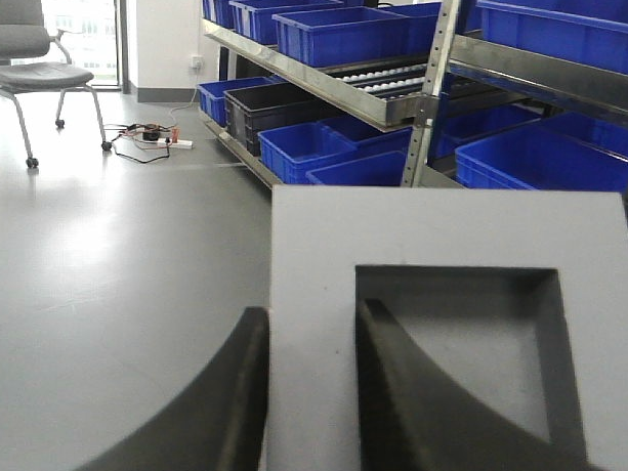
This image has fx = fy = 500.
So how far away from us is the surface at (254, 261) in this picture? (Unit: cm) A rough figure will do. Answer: About 209 cm.
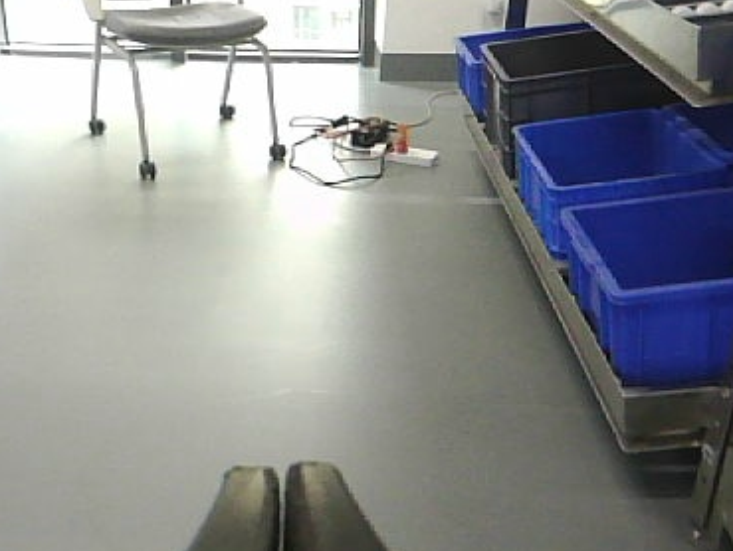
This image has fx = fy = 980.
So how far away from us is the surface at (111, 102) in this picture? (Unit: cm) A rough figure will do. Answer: About 375 cm.
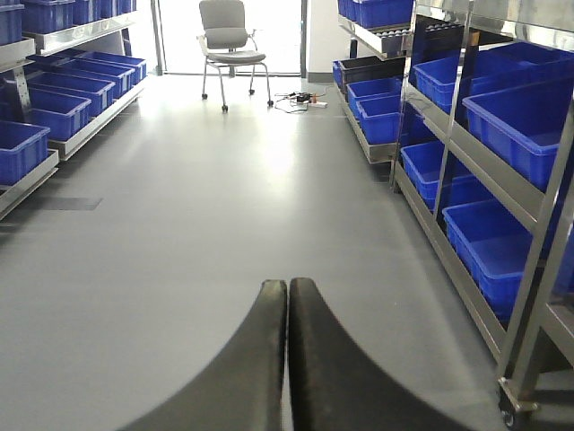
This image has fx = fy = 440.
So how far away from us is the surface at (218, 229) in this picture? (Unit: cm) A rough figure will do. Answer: About 207 cm.
